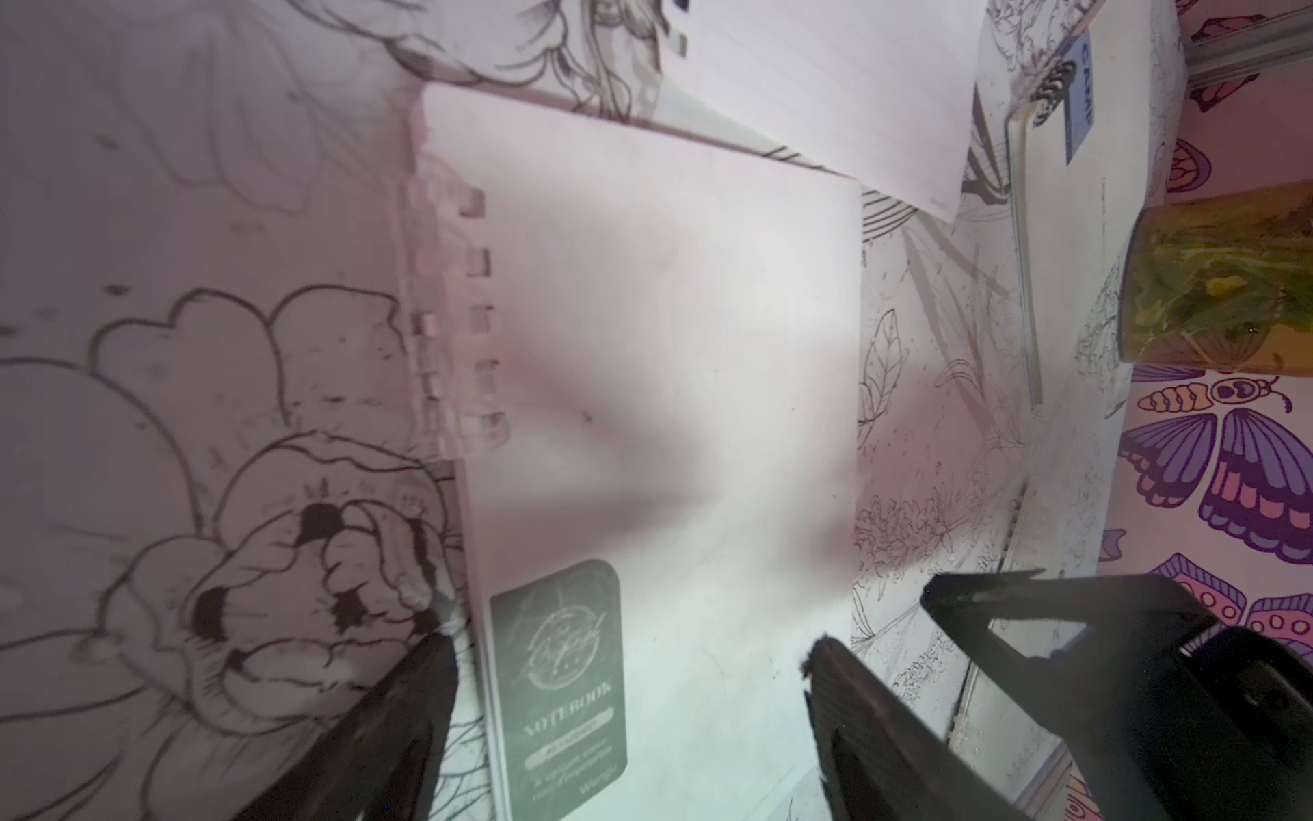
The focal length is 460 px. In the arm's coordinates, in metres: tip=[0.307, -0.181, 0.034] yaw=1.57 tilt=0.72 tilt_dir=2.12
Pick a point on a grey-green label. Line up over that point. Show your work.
Grey-green label: pixel (561, 683)
Going straight down, the gripper lands at: (578, 610)
Error right in the image ~ -0.004 m
Error up in the image ~ -0.017 m
Image right, in the arm's axes = (cos(yaw), sin(yaw)) = (cos(1.57), sin(1.57)) = (0.001, 1.000)
Image up, in the arm's axes = (-sin(yaw), cos(yaw)) = (-1.000, 0.001)
Move = error right * image right + error up * image up = -0.004 * (0.001, 1.000) + (-0.017) * (-1.000, 0.001) = (0.017, -0.004) m
New position = tip + move = (0.307, -0.181) + (0.017, -0.004) = (0.324, -0.185) m
Length of the move = sqrt(0.017**2 + (-0.004)**2) = 0.017 m
Lined up before moving (within 0.02 m)? 0.017 < 0.02, so yes
